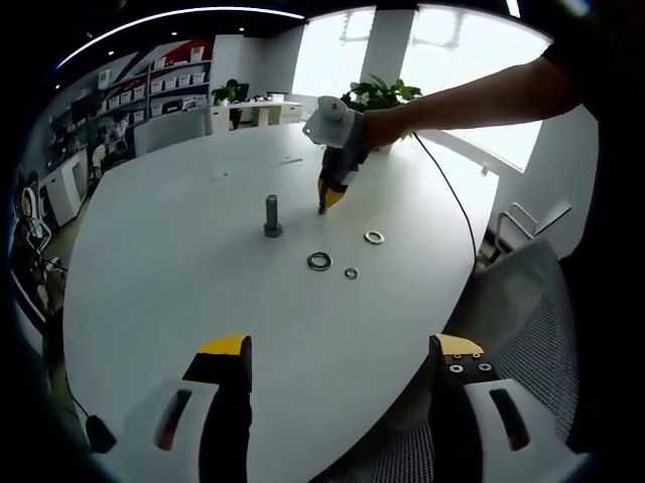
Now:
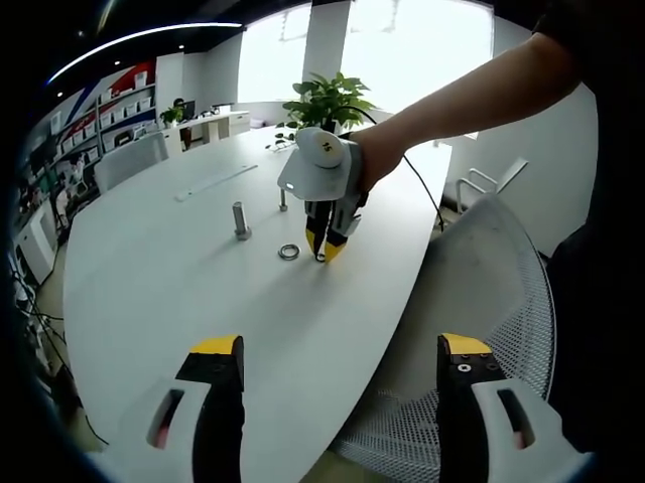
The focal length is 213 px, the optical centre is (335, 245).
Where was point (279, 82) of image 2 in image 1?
[337, 79]
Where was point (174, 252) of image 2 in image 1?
[195, 233]
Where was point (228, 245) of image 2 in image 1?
[255, 238]
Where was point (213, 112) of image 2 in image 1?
[266, 98]
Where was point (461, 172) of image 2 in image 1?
[504, 205]
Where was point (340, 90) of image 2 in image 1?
[398, 97]
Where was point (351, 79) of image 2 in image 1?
[411, 89]
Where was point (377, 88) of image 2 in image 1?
hidden
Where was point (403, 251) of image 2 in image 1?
[441, 284]
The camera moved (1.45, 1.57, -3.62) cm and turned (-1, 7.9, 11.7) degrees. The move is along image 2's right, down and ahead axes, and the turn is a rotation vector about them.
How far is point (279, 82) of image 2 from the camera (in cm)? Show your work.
In image 1: (337, 79)
Lens distortion: too large to triangulate
Depth by eye ≈ 278.6 cm
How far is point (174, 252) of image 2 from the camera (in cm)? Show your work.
In image 1: (195, 233)
Lens distortion: too large to triangulate
Depth by eye ≈ 31.6 cm
